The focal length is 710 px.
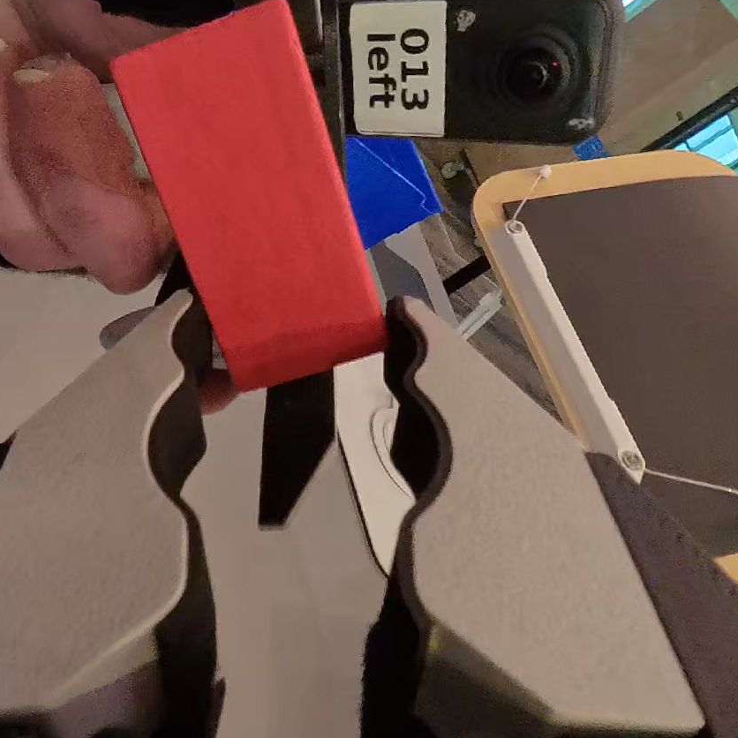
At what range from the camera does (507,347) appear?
367.2 centimetres

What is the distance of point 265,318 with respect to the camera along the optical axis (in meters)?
0.126

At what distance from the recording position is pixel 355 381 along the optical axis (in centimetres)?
60.0

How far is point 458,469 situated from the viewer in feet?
0.299

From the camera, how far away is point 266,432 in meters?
0.149

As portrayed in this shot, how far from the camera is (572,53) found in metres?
0.208

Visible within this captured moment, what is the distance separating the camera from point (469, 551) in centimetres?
8.0

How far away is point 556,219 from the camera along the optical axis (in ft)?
1.839
